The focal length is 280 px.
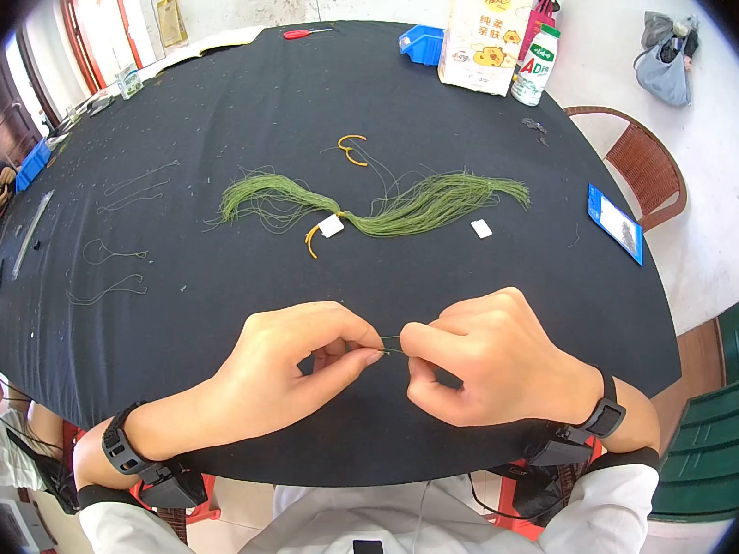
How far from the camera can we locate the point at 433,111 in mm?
381

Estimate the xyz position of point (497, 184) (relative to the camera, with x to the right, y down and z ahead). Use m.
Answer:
(0.160, -0.116, 0.316)

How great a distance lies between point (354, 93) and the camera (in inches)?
15.41

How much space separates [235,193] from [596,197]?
510 mm

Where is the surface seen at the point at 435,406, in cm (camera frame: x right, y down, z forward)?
(3.7, 7.2, 14.4)

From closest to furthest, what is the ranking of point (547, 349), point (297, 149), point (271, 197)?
point (547, 349) < point (271, 197) < point (297, 149)

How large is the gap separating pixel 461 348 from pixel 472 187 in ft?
0.796

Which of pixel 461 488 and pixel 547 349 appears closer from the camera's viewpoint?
pixel 547 349

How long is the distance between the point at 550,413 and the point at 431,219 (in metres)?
0.213

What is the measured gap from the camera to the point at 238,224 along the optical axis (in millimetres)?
267

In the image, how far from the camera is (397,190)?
297mm

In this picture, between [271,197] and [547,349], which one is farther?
[271,197]

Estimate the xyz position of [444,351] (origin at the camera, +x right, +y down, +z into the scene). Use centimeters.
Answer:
(3.7, 3.6, 13.3)

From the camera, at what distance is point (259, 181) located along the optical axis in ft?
0.960

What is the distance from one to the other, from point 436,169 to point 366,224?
12.6 centimetres

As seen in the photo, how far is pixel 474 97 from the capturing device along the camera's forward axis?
1.377 feet

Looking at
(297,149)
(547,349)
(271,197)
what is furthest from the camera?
(297,149)

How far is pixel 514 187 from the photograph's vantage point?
31.8 centimetres

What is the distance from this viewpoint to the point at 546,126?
15.81 inches

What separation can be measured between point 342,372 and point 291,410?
0.122ft

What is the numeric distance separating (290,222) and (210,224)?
0.090 metres

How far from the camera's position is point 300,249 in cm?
26.0

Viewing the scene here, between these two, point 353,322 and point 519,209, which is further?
point 519,209
